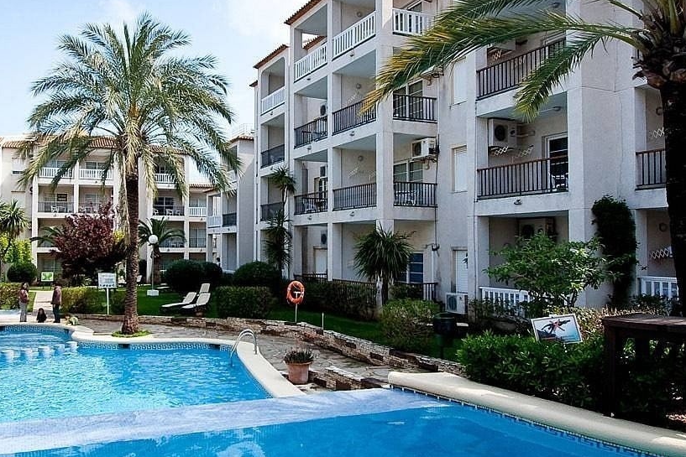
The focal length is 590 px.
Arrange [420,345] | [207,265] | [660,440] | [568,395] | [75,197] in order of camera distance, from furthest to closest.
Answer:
[75,197], [207,265], [420,345], [568,395], [660,440]

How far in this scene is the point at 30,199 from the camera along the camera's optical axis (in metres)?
42.2

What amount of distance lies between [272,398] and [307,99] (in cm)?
2107

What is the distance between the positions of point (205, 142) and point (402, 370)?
10.3 meters

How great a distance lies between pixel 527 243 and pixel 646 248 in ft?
16.1

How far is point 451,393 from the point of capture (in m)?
10.5

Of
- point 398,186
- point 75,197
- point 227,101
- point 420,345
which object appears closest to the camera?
point 420,345

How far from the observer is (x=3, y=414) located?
952 centimetres

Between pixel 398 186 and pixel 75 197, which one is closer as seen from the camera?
pixel 398 186

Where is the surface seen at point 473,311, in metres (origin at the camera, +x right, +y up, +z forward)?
(3.71, -2.45, 18.28)

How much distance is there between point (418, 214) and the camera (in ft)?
72.4

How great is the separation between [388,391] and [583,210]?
8397mm

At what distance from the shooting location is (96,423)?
8270 mm

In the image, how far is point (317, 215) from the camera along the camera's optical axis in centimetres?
2541

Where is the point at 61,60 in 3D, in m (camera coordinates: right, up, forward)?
(-8.68, 5.22, 17.16)

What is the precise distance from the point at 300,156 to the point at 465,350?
17.1 meters

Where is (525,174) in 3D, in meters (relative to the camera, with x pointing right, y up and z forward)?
(5.38, 1.63, 19.34)

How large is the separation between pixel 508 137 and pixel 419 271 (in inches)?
237

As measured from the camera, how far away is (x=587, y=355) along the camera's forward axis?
32.2 feet

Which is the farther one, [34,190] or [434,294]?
[34,190]

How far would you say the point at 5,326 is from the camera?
1986 cm

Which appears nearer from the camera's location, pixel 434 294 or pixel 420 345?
pixel 420 345

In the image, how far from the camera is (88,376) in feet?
43.3
